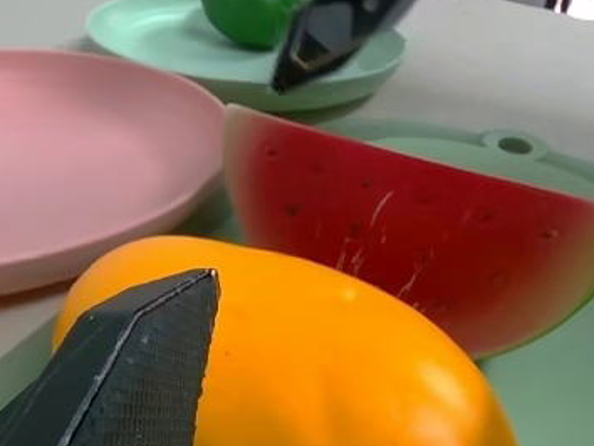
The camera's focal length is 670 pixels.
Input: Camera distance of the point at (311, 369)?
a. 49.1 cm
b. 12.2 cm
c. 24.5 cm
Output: b
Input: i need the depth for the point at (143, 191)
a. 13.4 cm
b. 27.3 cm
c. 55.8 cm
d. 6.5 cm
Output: b
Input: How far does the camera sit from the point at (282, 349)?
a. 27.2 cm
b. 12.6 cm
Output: b
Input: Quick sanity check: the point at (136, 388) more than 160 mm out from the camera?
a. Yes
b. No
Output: b
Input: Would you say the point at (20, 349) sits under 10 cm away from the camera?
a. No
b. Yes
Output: a
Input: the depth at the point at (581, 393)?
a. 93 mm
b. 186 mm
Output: b
